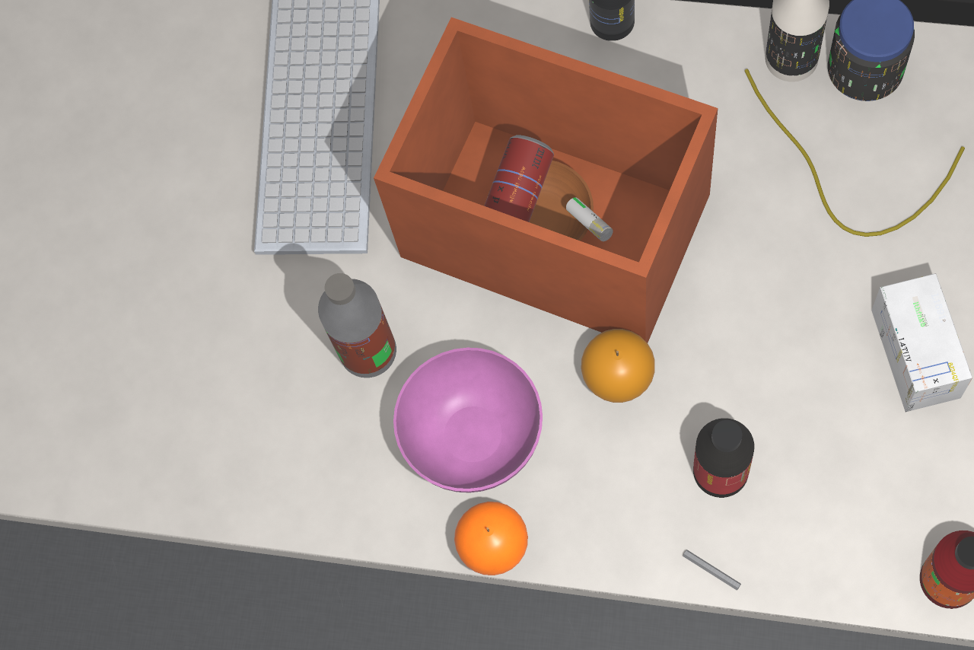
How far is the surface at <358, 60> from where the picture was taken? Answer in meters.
2.08
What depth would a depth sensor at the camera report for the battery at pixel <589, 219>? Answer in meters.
1.95
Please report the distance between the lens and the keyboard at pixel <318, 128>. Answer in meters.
2.06
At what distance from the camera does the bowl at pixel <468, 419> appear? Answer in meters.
1.94
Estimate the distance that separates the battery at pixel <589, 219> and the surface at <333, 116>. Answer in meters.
0.34
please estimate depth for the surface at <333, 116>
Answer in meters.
2.06
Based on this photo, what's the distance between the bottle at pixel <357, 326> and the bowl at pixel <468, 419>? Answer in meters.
0.19
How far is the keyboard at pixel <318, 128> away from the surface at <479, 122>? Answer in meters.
0.19
